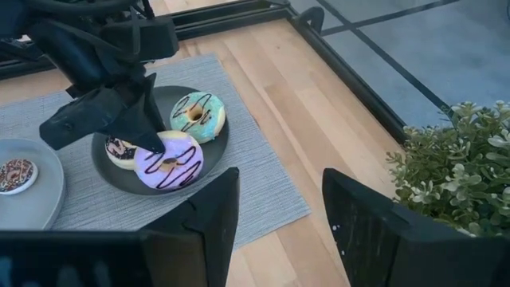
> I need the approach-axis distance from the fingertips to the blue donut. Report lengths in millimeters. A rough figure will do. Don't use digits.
two hundred eighty-seven millimetres
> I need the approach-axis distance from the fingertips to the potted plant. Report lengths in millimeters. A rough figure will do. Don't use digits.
ninety-six millimetres
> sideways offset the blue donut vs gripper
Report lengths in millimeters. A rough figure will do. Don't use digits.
ninety-nine millimetres to the left
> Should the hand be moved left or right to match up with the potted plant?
right
